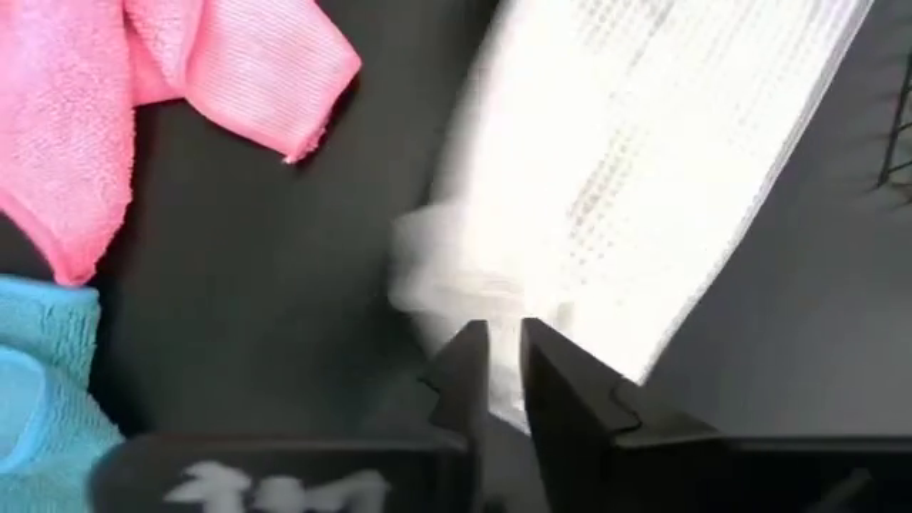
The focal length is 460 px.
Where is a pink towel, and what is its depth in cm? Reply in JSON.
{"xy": [254, 57], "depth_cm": 19.6}
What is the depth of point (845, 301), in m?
0.27
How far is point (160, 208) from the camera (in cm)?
19.9
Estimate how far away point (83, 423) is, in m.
0.17
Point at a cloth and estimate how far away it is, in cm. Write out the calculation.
Pixel: (631, 120)
Opposite edges: (468, 90), (740, 238)
Span in the image = √((740 − 468)² + (238 − 90)²) = 310 px
Physical span ≈ 16.9 cm
Distance = focal length × physical span / span in the image = 460 × 16.9 / 310 = 25.1 cm
